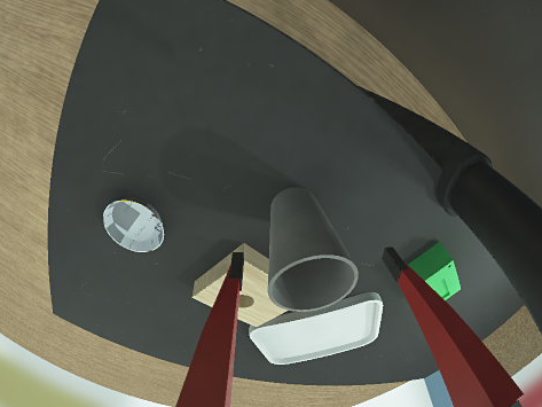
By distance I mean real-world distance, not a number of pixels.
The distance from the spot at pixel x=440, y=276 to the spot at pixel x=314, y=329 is 23.0 centimeters.
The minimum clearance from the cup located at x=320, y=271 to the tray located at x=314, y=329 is 17.4 centimeters.
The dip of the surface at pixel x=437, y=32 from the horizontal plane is 90 deg.
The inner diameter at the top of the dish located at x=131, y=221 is 7.0 centimeters.
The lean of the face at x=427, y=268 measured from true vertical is 1 deg.
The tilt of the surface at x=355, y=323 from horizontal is 0 deg.
